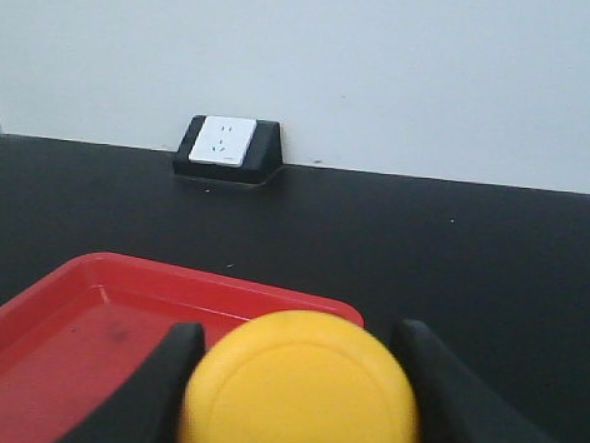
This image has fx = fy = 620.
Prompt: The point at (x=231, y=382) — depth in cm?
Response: 10.0 centimeters

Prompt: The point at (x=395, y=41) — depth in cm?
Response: 83.2 centimeters

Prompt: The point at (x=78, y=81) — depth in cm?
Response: 105.5 centimeters

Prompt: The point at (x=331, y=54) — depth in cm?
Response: 87.1 centimeters

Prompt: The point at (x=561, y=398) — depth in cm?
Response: 50.2 centimeters

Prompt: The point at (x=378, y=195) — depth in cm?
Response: 85.7 centimeters

